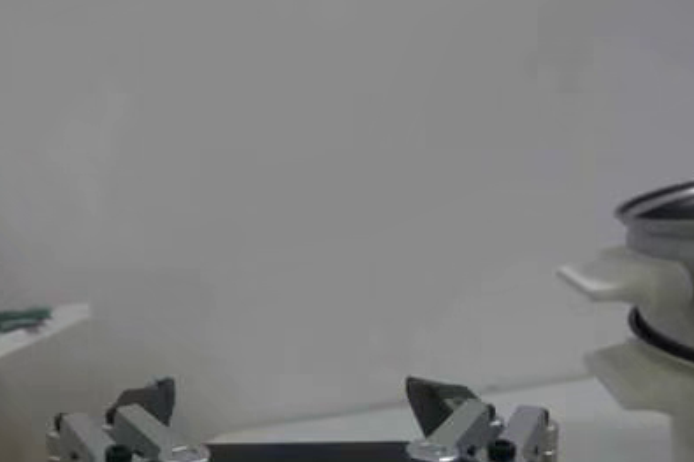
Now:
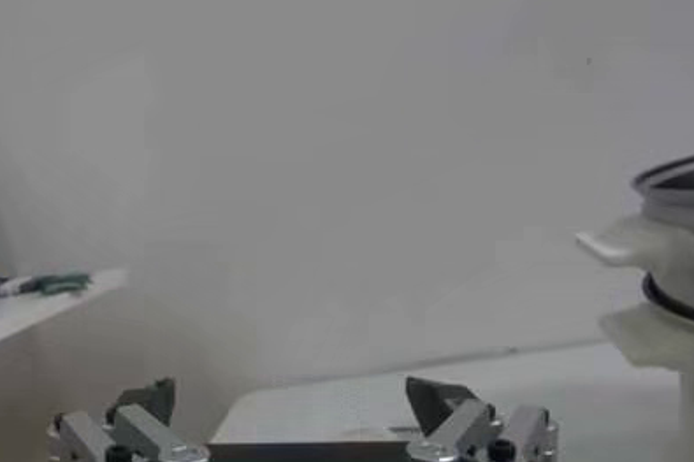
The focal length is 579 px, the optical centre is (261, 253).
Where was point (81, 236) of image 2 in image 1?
[46, 268]
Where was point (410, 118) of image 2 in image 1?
[385, 147]
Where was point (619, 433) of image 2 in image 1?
out of view
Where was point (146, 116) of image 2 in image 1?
[115, 145]
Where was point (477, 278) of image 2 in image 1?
[455, 311]
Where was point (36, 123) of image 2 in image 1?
[0, 151]
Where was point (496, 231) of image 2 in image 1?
[474, 262]
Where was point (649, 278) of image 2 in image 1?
[635, 313]
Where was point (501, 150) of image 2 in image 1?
[478, 180]
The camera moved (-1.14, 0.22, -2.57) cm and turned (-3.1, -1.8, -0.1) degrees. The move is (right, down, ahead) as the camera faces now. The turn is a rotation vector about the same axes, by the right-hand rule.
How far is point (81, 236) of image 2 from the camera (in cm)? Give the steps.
In image 1: (46, 268)
Lens distortion: small
Without the rotation = (46, 268) rotated by (3.1, 1.8, 0.1) degrees = (66, 236)
Shift in x = 66 - 81 = -15 px
Pixels from centre = 66 - 261 = -195 px
Depth = (focal length × move right - pixels from centre × move ahead) / shift = (579 × (-1.14) - (-195) × (-2.57)) / (-15) = (-660.06 - 501.15) / (-15) = -1161.21 / (-15) = 77.4 cm
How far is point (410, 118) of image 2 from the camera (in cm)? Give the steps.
In image 1: (385, 147)
Lens distortion: small
Without the rotation = (385, 147) rotated by (3.1, 1.8, 0.1) degrees = (406, 114)
Shift in x = 406 - 410 = -4 px, too small to triangulate
Depth ≈ 67.9 cm
